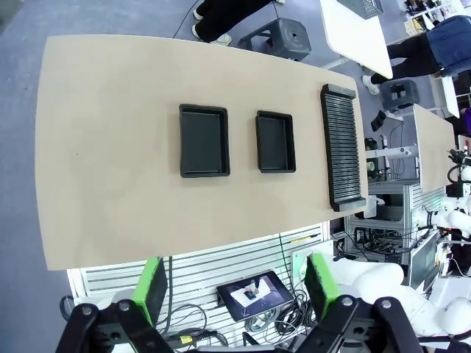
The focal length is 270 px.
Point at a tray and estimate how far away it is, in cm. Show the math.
Pixel: (203, 124)
Edges: (181, 141), (228, 140)
Size in the image = sqrt((228 - 181)**2 + (141 - 140)**2) = 47 px
True size ~ 12.7 cm
Depth = focal length * true size / size in the image = 270 * 12.7 / 47 = 73.0 cm
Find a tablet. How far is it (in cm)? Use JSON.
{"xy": [247, 297], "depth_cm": 84.9}
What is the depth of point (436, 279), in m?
1.663
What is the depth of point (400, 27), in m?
3.588
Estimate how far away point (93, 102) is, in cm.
56.8
